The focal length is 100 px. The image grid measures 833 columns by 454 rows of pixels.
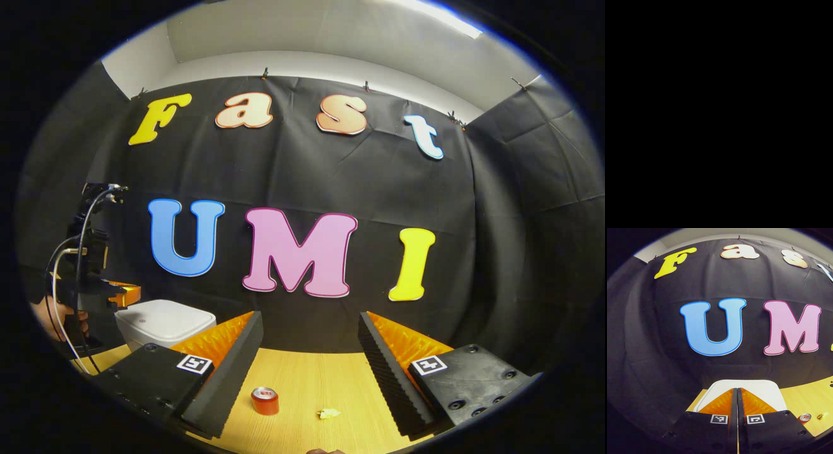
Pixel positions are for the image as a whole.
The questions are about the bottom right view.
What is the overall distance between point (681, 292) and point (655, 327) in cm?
30.0

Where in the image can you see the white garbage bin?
(767, 390)

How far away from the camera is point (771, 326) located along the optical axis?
425mm

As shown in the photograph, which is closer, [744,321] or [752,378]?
[744,321]

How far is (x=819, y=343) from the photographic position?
364 mm

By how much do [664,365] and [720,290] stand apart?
63.9 centimetres

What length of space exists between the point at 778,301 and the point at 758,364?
0.389 m

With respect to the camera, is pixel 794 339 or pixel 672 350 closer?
pixel 794 339

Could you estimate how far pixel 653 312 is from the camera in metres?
0.524

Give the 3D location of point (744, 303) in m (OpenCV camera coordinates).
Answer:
(0.107, -0.200, 0.427)

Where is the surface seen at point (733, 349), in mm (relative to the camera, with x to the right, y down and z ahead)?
(65, 48, 489)

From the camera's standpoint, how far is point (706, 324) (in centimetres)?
48.2

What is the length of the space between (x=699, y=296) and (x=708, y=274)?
0.507 ft

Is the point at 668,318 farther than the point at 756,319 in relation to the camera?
Yes

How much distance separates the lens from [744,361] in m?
0.502

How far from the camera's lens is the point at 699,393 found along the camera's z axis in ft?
2.013

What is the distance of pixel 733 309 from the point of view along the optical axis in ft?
1.450

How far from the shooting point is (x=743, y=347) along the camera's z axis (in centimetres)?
48.2
